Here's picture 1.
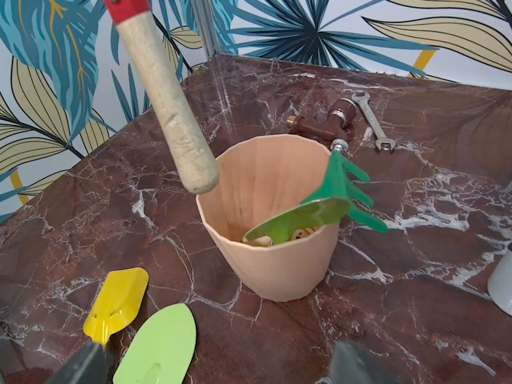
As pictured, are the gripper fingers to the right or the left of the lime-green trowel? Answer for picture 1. right
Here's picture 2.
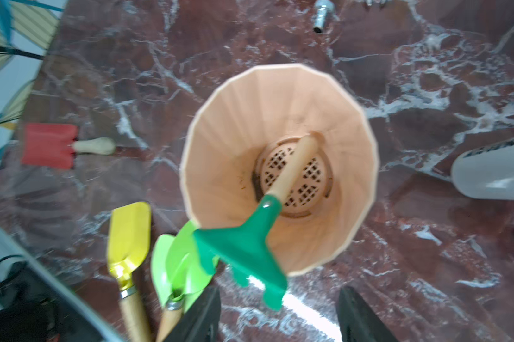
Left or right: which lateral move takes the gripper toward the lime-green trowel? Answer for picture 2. left
